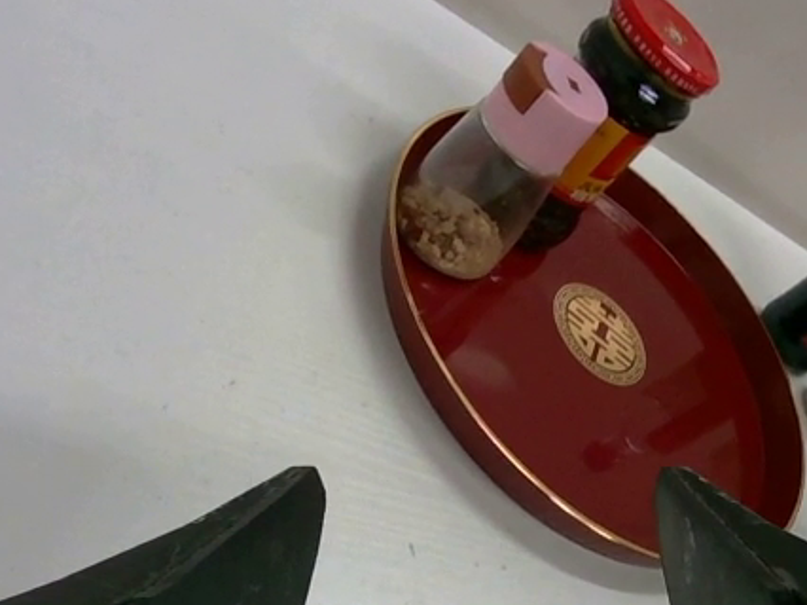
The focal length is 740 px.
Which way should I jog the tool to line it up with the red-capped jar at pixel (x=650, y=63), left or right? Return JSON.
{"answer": "right"}
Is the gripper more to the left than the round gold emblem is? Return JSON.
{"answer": true}
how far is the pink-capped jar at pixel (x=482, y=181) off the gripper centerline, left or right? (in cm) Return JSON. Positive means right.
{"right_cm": -0.7}
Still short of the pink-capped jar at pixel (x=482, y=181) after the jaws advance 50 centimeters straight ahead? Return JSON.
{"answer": false}
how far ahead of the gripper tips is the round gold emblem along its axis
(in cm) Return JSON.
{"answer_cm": 22.4}
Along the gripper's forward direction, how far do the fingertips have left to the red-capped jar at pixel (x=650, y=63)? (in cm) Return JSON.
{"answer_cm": 25.1}
